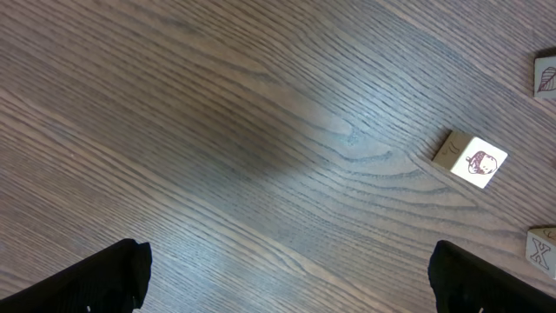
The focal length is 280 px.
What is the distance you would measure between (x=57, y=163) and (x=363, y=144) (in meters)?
0.26

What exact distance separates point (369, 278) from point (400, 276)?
30mm

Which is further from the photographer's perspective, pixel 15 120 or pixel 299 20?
pixel 15 120

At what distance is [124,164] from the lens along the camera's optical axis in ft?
0.79

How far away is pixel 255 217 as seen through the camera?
25.2 centimetres

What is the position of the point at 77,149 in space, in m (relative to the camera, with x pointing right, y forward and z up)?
(-0.173, 0.239, 0.007)

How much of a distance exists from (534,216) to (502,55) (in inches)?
5.74

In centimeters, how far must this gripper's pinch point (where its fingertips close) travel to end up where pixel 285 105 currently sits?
15.3

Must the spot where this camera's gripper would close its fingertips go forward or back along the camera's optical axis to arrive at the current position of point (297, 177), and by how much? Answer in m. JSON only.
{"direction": "forward", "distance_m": 0.147}

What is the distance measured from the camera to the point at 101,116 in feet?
0.76

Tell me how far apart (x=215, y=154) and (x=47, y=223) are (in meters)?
0.17

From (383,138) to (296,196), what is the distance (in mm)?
88

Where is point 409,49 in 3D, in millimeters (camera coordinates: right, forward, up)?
(101, 218, 83)

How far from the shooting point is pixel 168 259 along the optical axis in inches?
10.35

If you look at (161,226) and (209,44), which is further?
(161,226)

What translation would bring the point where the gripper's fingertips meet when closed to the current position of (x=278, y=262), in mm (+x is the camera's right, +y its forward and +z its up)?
(0, 167, -64)

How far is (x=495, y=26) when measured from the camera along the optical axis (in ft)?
0.70

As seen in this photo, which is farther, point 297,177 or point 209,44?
point 297,177

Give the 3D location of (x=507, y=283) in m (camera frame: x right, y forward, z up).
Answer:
(0.054, 0.066, -0.030)

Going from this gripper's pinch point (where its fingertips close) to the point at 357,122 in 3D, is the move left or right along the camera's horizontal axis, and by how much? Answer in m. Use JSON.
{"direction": "right", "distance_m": 0.065}

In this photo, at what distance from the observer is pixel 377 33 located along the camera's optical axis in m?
0.21

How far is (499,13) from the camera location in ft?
0.69

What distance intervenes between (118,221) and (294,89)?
196mm

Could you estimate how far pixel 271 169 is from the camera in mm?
241

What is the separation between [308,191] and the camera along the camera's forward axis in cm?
24.6
